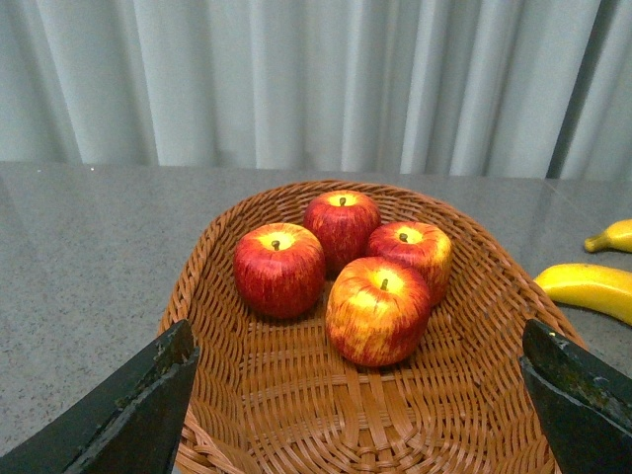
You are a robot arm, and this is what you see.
Q1. Tell me which way, left or right, the TCP should go for the apple basket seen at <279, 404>.
A1. left

Q2. If the gripper were to line up with the banana seen at <599, 288>, would it shift left or right?
A2. right

Q3. What's the tool-frame vertical offset between the gripper's line and the apple basket in millimetres?
A3. down by 140

